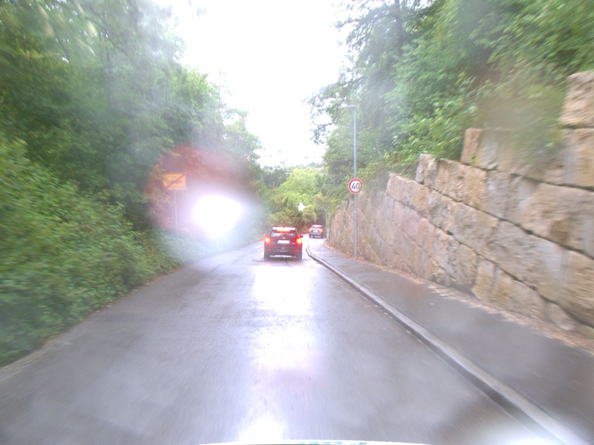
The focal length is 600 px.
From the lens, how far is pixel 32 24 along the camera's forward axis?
18.7ft

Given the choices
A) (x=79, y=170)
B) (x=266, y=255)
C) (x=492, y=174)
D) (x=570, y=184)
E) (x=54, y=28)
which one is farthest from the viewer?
(x=266, y=255)

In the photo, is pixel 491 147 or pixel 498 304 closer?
pixel 498 304

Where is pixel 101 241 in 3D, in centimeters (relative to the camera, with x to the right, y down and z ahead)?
(-370, 35, 1130)

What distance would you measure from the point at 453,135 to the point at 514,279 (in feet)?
17.2

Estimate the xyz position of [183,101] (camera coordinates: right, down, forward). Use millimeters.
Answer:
(-3988, -4059, 20936)

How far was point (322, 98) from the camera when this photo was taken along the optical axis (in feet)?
119

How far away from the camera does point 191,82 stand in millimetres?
21499

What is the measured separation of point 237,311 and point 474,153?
5.25 metres

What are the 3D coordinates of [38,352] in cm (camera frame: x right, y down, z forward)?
(-313, 151, 723)

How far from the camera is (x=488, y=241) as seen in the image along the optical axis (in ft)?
33.8

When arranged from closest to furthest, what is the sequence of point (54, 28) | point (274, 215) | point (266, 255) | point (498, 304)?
1. point (54, 28)
2. point (498, 304)
3. point (266, 255)
4. point (274, 215)

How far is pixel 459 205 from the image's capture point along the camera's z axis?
12.1 metres

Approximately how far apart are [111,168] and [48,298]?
9877 mm

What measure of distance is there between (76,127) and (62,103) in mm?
2324

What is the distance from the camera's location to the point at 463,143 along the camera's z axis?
41.0ft

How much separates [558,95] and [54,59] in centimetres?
695

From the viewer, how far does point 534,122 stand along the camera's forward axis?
8.44m

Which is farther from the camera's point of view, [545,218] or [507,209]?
[507,209]

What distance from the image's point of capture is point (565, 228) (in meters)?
7.64

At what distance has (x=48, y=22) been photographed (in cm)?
564

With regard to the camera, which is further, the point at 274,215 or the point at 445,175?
the point at 274,215

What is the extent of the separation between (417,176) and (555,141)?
824 centimetres
